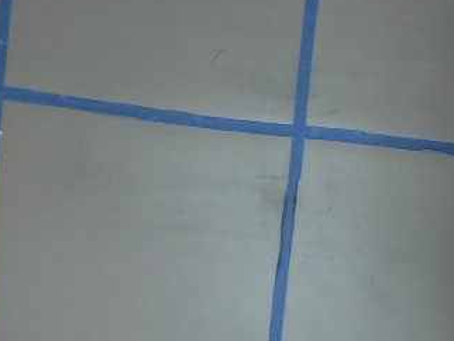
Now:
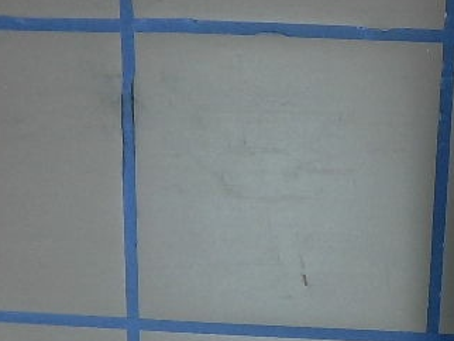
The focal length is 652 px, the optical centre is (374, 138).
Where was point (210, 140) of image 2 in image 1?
[365, 245]
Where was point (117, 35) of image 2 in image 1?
[288, 140]
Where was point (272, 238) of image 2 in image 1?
out of view
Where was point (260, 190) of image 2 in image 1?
[406, 298]
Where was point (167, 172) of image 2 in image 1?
[319, 273]
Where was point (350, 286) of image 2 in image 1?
out of view
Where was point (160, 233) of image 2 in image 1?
[304, 331]
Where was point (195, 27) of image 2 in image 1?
[363, 139]
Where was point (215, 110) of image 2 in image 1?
[372, 218]
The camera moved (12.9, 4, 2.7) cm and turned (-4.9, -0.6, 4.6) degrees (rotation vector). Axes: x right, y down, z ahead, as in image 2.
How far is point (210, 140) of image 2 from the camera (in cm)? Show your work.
Same point in image 1: (365, 245)
Lens distortion: small
Corrected for the turn = (365, 245) rotated by (4.9, 0.6, -4.6) degrees = (378, 189)
Disparity in x = 378 - 210 = 168 px
Pixels from centre = 378 - 374 = 4 px
Depth = (focal length × move right - pixels from centre × move ahead) / disparity = (652 × 12.9 - 4 × 2.7) / 168 = (8410.8 - 10.8) / 168 = 8400 / 168 = 50.0 cm
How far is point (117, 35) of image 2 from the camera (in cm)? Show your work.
Same point in image 1: (288, 140)
Lens distortion: small
Corrected for the turn = (288, 140) rotated by (4.9, 0.6, -4.6) degrees = (293, 91)
Disparity in x = 293 - 117 = 176 px
Pixels from centre = 293 - 374 = -81 px
Depth = (focal length × move right - pixels from centre × move ahead) / disparity = (652 × 12.9 - (-81) × 2.7) / 176 = (8410.8 - (-218.7)) / 176 = 8629.5 / 176 = 49.0 cm
